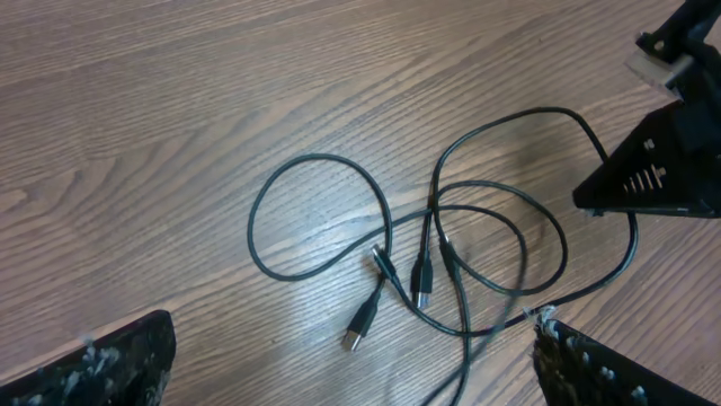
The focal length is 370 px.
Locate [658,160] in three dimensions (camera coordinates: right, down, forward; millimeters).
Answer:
(186, -27, 227)

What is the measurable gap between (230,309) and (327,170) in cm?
13.9

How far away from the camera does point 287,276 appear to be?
0.295 metres

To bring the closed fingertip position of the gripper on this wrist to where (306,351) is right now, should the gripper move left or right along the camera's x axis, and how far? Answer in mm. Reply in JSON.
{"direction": "left", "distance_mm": 42}

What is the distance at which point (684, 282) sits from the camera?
1.204ft

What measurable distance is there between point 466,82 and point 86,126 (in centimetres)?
35.1

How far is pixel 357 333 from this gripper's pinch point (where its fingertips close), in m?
0.204

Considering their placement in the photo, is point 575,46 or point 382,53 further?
point 575,46

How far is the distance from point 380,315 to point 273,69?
0.242 meters

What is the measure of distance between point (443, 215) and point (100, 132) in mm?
300

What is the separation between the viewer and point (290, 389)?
0.906 feet

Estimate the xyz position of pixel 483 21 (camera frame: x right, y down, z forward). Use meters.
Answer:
(0.136, -0.203, 0.406)

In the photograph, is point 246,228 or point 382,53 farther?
point 382,53

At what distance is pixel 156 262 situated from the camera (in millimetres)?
281

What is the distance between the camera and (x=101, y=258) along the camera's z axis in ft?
0.902

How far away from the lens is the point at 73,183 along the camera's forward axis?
11.22 inches

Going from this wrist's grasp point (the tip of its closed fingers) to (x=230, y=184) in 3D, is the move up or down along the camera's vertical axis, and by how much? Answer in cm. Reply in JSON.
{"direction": "up", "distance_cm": 5.0}

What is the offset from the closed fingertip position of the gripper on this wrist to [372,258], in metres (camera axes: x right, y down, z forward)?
(0.010, 0.013, 0.218)

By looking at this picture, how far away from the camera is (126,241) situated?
281 millimetres

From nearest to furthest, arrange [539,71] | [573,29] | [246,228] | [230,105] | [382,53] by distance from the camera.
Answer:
[246,228] < [230,105] < [382,53] < [539,71] < [573,29]

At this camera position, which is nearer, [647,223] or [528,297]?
[528,297]

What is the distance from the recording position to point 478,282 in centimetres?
32.6

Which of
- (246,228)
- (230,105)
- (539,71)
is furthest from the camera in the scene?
(539,71)

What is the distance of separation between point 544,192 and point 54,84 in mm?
451

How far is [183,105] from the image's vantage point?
0.318 metres

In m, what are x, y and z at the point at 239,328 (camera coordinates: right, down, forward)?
(-0.094, 0.096, 0.281)

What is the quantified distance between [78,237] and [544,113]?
0.443m
